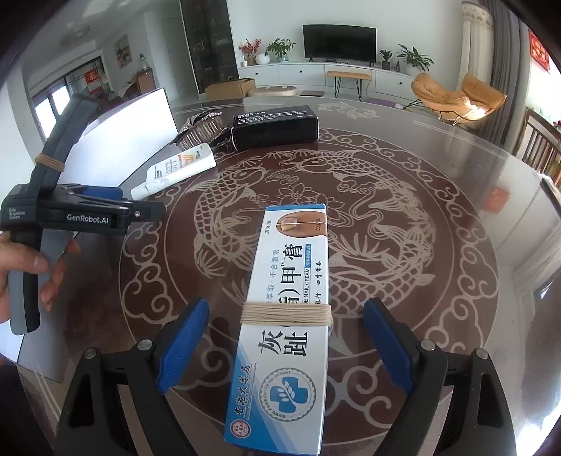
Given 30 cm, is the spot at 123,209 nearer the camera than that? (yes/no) yes
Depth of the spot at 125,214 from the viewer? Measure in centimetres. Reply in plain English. The spot at 125,214 sits about 13.6 cm away.
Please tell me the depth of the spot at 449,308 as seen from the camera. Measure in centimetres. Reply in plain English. Depth: 11.1 cm.
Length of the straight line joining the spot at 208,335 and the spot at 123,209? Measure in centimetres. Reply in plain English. ~11.6 cm
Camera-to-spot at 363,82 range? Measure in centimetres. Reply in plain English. Close to 187.9 cm.
